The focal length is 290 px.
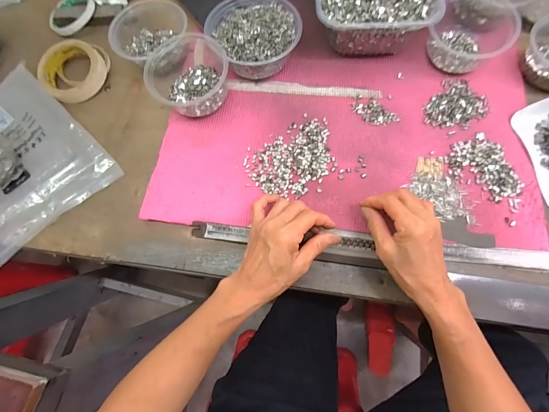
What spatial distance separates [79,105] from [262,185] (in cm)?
33.3

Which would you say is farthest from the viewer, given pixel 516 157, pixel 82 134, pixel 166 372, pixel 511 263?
pixel 82 134

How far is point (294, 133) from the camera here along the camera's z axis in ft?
1.38

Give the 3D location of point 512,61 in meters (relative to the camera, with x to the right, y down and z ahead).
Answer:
(0.367, -0.223, 0.429)

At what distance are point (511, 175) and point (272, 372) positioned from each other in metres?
0.47

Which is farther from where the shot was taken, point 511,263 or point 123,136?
point 123,136

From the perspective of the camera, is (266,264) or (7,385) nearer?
(266,264)

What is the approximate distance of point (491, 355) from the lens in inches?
11.33

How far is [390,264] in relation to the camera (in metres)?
0.31

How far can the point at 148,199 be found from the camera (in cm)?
40.2

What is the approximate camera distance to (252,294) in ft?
1.03

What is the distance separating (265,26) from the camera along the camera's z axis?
406 mm

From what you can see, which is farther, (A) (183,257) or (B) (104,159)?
(B) (104,159)

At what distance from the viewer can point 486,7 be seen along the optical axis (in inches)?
16.31

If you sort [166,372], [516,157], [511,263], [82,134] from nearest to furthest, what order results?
[166,372] < [511,263] < [516,157] < [82,134]

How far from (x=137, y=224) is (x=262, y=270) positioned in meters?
0.20

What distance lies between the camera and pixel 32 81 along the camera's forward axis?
45.8 cm

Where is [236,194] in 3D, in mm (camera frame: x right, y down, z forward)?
(-52, -16, 399)

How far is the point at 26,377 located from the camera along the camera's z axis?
0.40 meters

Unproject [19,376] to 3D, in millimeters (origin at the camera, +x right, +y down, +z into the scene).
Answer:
(-338, 226, 405)

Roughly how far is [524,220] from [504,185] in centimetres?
4.9

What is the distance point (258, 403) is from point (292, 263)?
0.940 feet

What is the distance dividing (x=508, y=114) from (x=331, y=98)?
0.26 meters
